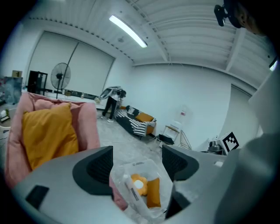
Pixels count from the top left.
Prompt: If you measured straight from pixel (146, 75) to the bin @ (144, 168) with a ruler, what would you get (cm)? Tell me briefly.
Response: The distance is about 306 centimeters.

Prompt: The bin @ (144, 168) — depth (cm)? Tell me briefly.
Response: It's about 83 centimeters away.

Prompt: Where along the depth axis is pixel (88, 62), counting from the camera (cm)? Tell me briefly.
Response: Maybe 184 centimeters.

Prompt: what is distance of pixel (151, 142) to the camera
(in cm) Tell me briefly.
Response: About 188 centimeters.

